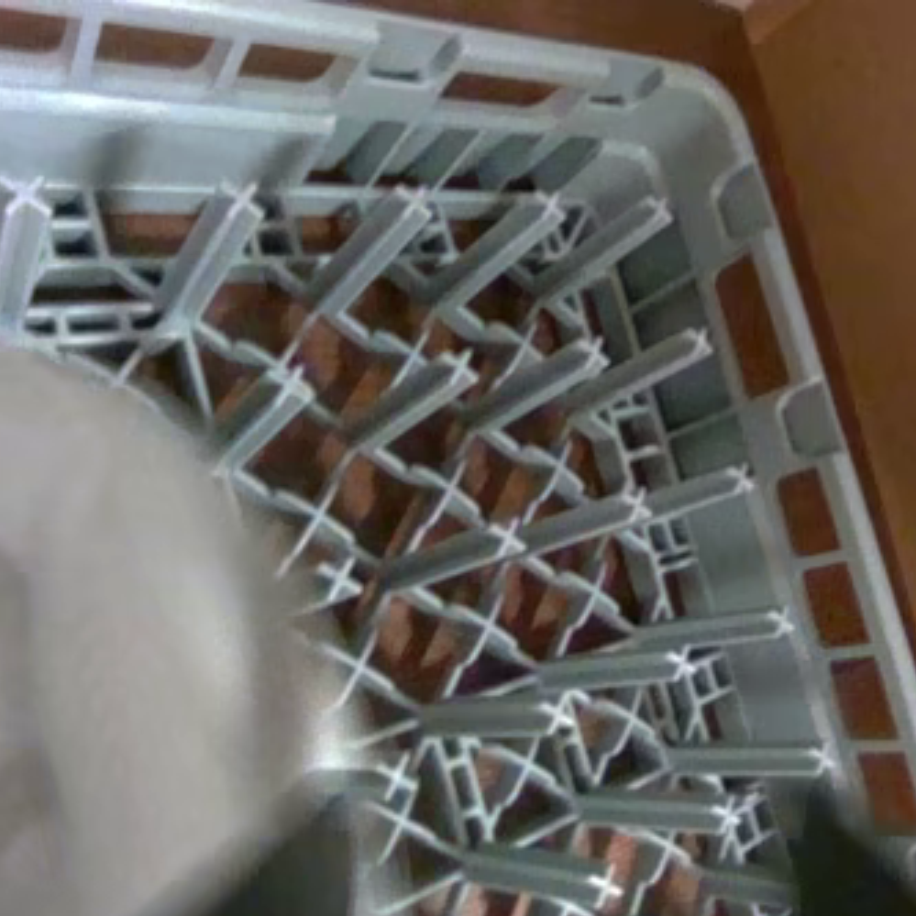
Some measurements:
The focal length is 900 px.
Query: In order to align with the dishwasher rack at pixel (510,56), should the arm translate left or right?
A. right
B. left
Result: B.
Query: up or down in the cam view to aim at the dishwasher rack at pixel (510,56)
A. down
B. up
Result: B.
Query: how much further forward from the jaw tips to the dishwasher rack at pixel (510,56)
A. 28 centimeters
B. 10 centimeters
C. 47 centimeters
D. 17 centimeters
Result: A.
